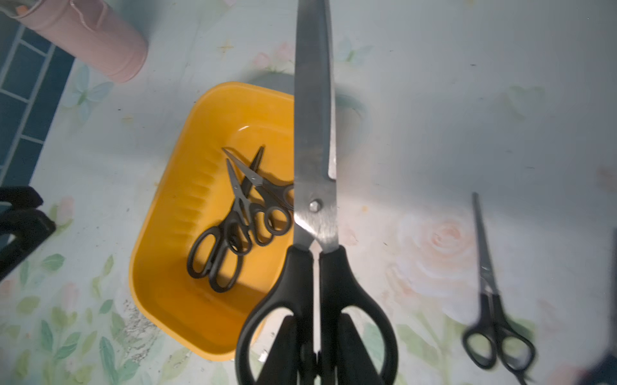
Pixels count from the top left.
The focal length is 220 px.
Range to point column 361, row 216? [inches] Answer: 9.8
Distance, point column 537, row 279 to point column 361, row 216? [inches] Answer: 6.7
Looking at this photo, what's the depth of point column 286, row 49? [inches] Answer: 12.3
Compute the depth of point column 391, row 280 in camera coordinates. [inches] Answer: 9.1
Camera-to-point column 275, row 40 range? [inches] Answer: 12.6
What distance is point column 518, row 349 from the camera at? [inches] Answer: 7.8
